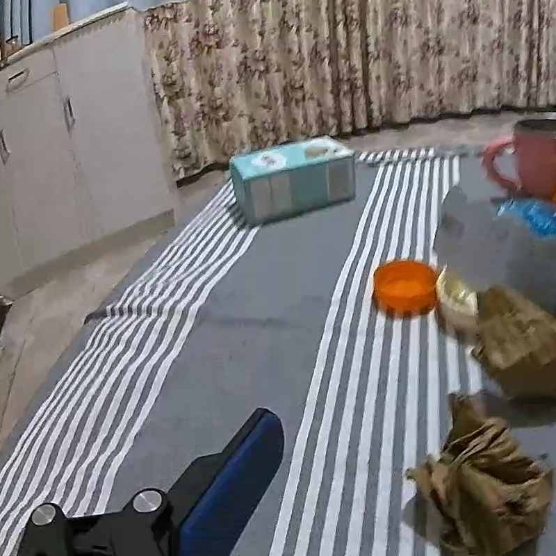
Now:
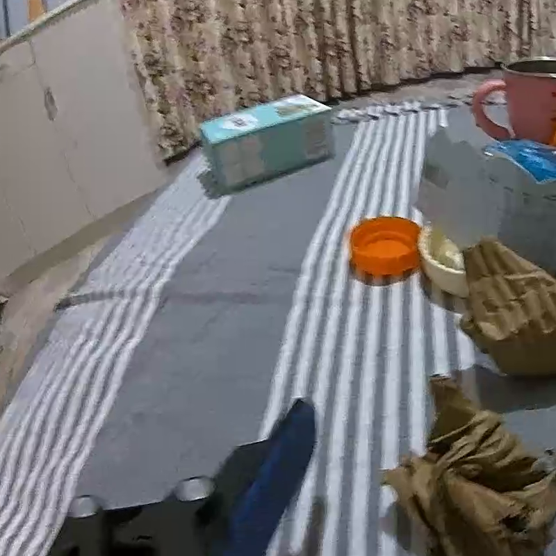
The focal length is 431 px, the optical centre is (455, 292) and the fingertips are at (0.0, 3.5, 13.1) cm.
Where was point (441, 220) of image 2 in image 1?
[456, 266]
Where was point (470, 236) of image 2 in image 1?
[482, 281]
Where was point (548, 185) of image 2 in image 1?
[549, 241]
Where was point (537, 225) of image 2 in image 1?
[539, 274]
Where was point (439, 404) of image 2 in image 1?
[455, 416]
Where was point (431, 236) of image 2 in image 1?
[446, 279]
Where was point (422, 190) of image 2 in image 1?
[438, 237]
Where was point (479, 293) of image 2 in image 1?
[490, 329]
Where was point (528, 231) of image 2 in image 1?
[531, 278]
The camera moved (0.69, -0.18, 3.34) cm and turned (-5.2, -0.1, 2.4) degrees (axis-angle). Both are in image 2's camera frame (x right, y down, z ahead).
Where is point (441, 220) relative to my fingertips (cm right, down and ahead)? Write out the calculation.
Same point in image 1: (456, 266)
Lens distortion: small
Corrected for the turn = (456, 266) rotated by (5.2, 0.1, -2.4) degrees = (455, 226)
Shift in x = 455 − 441 = 14 px
Pixels from centre = 455 − 455 = 0 px
Depth = (focal length × move right − pixels from centre × move ahead) / shift = (431 × 0.69 − 0 × 3.34) / 14 = (297.39 − 0) / 14 = 297.39 / 14 = 21.2 cm
Right of the camera = (x − centre x) × depth / focal length = (441 − 455) × 21.2 / 431 = -0.7 cm
Down from the camera = (y − centre y) × depth / focal length = (220 − 292) × 21.2 / 431 = -3.5 cm
From the fingertips = (right, down, depth) − fingertips = (-0.7, -3.5, 21.2) − (0.0, 3.5, 13.1) = (-0.7, -7.0, 8.1) cm
Would the fingertips close on that exact spot? no
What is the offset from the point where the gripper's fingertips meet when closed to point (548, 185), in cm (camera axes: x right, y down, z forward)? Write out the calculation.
Same point in image 1: (549, 241)
Lens distortion: too large to triangulate
Depth ≈ 15.7 cm
Right of the camera ≈ 3.5 cm
Down from the camera ≈ -4.0 cm
From the fingertips = (right, down, depth) − fingertips = (3.5, -4.0, 15.7) − (0.0, 3.5, 13.1) = (3.5, -7.5, 2.6) cm
Would the fingertips close on that exact spot? no
